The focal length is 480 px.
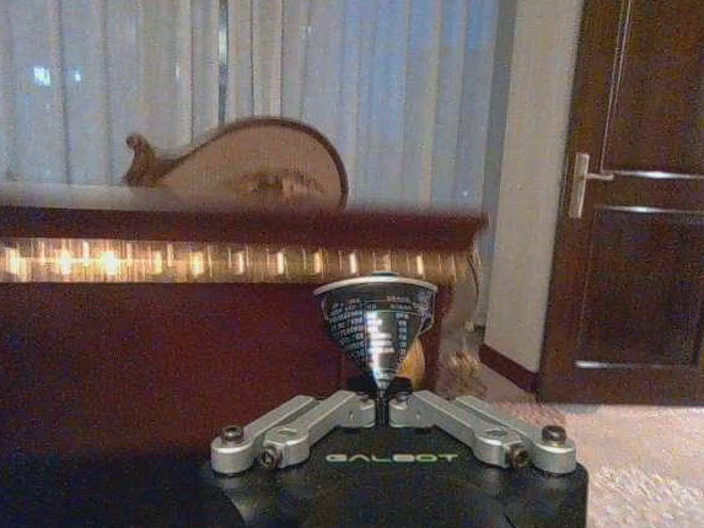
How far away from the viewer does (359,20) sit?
2.57 meters

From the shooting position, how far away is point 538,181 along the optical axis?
205.9 cm

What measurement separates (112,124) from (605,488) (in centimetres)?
250.6

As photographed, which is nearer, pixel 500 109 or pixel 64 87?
pixel 64 87

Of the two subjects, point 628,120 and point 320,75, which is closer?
point 628,120

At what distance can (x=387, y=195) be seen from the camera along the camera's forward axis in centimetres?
272.8

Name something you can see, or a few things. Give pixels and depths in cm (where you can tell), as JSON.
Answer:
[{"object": "small shiny can", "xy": [377, 323]}, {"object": "dark door", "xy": [654, 186], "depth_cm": 184.8}]

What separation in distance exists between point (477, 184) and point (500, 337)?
0.98 m

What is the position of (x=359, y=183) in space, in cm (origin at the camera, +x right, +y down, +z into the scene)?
(4.1, -44.7, 268.6)

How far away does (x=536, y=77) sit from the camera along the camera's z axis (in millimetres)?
2098

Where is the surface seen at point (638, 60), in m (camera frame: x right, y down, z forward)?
(1.064, -0.757, 1.788)

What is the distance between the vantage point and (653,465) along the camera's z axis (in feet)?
4.98

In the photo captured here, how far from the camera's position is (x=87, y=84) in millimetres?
2268

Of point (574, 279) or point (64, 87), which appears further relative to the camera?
point (64, 87)

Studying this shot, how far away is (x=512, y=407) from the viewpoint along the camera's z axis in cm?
189.2

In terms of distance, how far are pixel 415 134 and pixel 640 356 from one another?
1586 millimetres

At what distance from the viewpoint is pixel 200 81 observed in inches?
94.28

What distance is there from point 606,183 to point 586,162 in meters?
0.11
